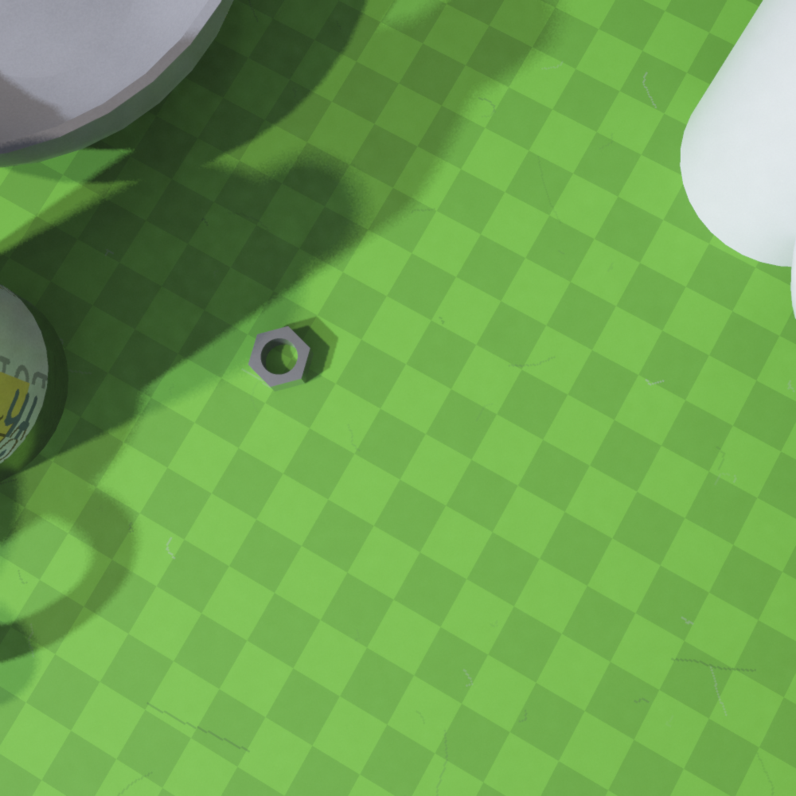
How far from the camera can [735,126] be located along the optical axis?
230 mm

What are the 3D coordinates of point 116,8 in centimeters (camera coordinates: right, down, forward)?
(-8.8, -12.2, 28.4)

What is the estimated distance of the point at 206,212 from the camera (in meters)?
0.28

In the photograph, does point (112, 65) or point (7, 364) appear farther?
point (112, 65)

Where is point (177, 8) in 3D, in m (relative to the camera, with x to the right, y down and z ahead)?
(-0.068, -0.120, 0.279)

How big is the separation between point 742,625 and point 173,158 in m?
0.22

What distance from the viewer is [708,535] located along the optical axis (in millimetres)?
258

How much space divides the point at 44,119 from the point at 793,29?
8.20 inches

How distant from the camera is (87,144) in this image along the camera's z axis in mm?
247

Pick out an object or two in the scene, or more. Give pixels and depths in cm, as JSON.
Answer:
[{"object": "nut", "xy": [272, 341], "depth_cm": 26.4}]

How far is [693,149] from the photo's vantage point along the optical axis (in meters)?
0.26

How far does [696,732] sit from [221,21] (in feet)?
0.76

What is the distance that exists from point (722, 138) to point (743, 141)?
0.036 ft

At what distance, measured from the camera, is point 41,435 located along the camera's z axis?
0.26m

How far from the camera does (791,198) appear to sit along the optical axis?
0.752 ft

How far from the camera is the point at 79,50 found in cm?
28.2

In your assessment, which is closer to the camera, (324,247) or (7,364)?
(7,364)

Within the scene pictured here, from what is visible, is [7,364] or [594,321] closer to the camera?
[7,364]
